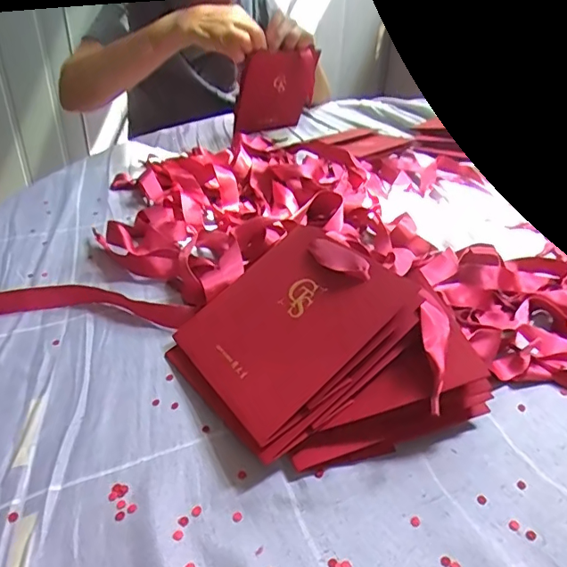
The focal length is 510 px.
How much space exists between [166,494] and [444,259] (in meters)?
0.29

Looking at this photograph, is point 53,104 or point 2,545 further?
point 53,104

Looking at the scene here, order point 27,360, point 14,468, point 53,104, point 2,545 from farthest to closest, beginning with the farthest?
point 53,104 > point 27,360 > point 14,468 > point 2,545

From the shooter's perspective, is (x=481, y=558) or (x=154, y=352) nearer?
(x=481, y=558)

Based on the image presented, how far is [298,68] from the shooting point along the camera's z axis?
87.2 cm

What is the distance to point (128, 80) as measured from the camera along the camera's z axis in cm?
112.4

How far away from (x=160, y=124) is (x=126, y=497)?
909mm

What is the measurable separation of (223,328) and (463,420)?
0.584 feet

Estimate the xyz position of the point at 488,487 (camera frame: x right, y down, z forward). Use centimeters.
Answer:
(12.6, 12.5, 31.3)

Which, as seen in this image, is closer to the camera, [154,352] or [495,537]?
[495,537]

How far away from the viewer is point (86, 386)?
1.206 ft

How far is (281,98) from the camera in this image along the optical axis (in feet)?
2.88

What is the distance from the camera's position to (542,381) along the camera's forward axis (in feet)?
1.27

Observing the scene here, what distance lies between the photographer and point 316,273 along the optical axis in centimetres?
37.4

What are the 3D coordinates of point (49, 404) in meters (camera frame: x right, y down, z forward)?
(-0.160, 0.083, 0.350)

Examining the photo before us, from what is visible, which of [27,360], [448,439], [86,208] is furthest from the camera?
[86,208]

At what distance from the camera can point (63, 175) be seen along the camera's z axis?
70.1cm

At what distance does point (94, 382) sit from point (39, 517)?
0.345 ft

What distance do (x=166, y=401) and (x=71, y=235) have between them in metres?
0.29

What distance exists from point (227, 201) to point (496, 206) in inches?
14.13

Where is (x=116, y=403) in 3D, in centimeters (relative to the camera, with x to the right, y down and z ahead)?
(-11.7, 8.4, 35.5)

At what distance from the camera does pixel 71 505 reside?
28.8cm

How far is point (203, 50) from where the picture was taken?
1.04 metres
